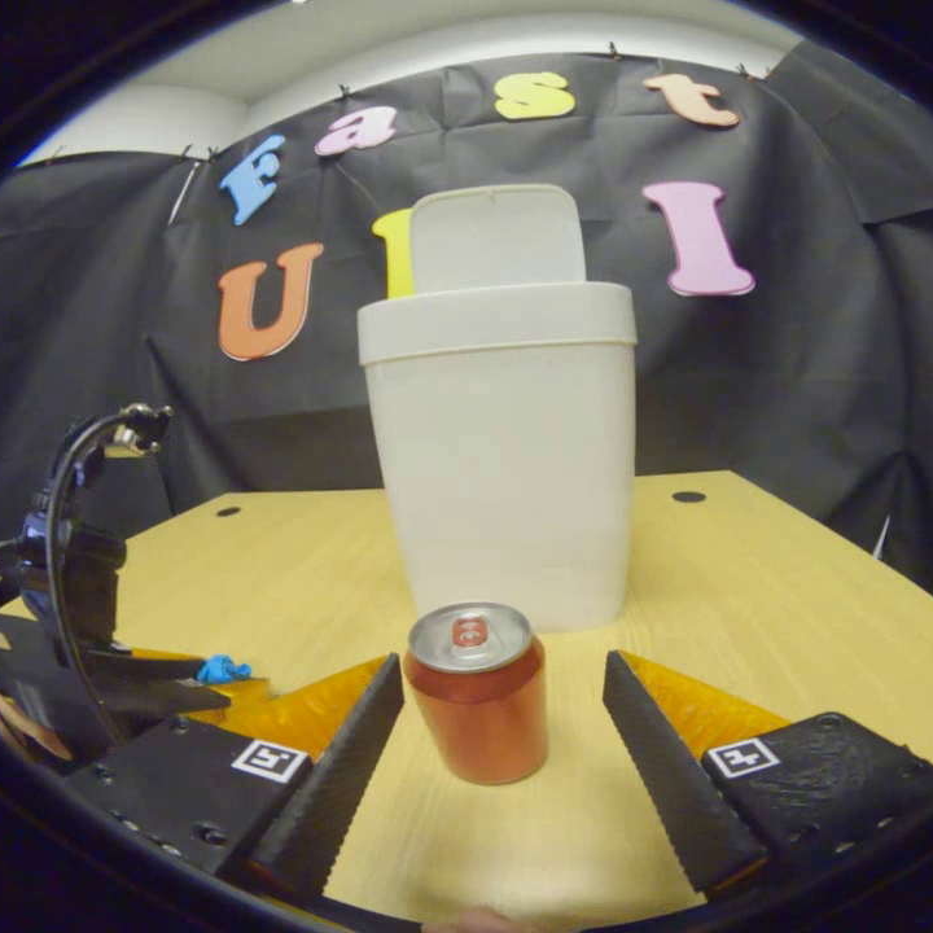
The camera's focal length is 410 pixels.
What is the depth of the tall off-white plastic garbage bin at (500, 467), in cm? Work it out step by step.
Real span ≈ 19.0 cm
Edges: (369, 408), (635, 408)
Apparent span = 635 - 369 = 266 px
Distance = focal length × real span / apparent span = 410 × 19.0 / 266 = 29.3 cm
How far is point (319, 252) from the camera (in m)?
0.73
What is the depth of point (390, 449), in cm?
29.1
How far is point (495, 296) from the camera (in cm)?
24.3
